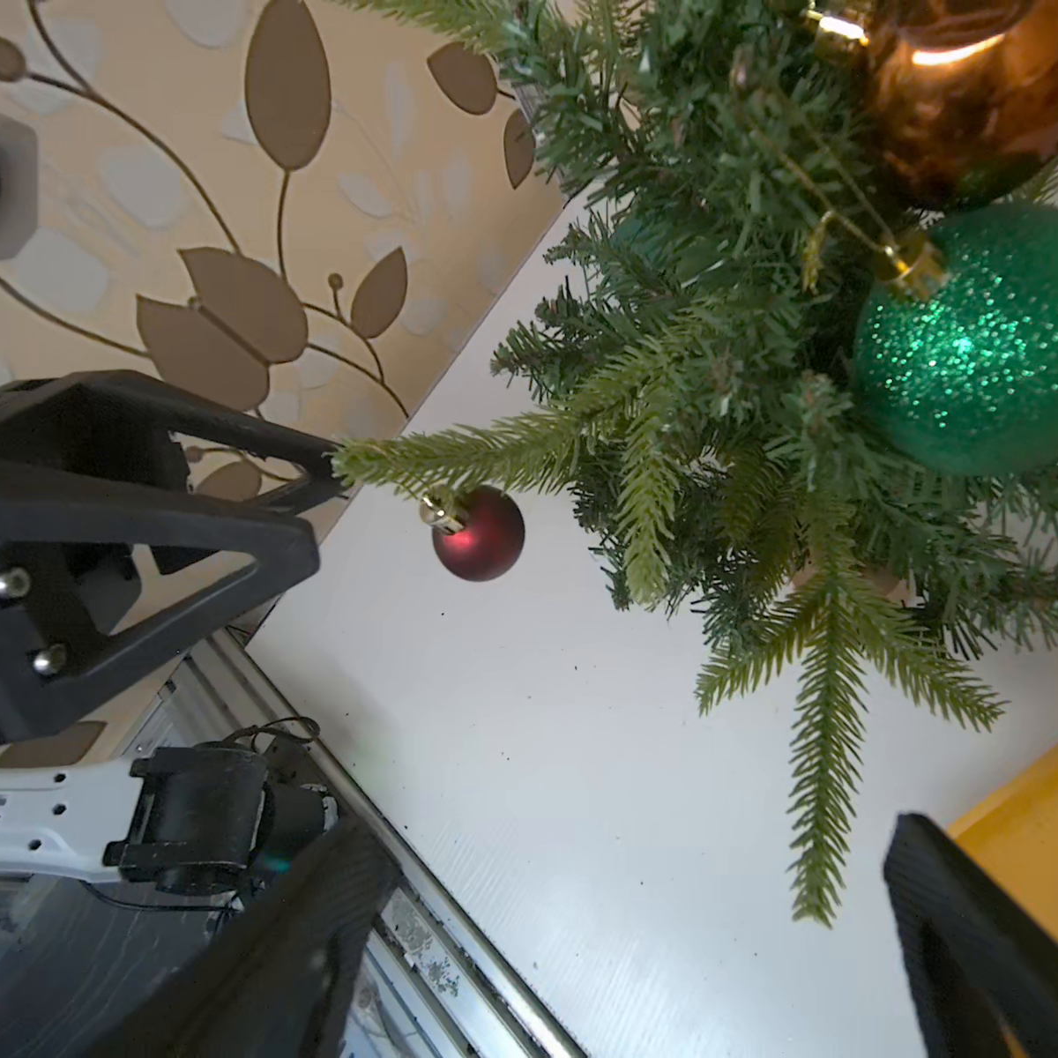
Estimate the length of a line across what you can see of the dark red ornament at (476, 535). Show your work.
True size ≈ 2.6 cm
Opposite edges: (434, 546), (523, 523)
Size in the image = √((523 − 434)² + (546 − 523)²) = 92 px
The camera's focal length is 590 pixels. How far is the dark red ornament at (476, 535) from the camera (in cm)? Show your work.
Depth = focal length × true size ÷ size in the image = 590 × 2.6 ÷ 92 = 16.7 cm
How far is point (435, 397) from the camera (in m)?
0.73
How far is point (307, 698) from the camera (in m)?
0.58
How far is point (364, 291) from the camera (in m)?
0.70
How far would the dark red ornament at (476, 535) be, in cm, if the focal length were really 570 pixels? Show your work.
Depth = focal length × true size ÷ size in the image = 570 × 2.6 ÷ 92 = 16.1 cm
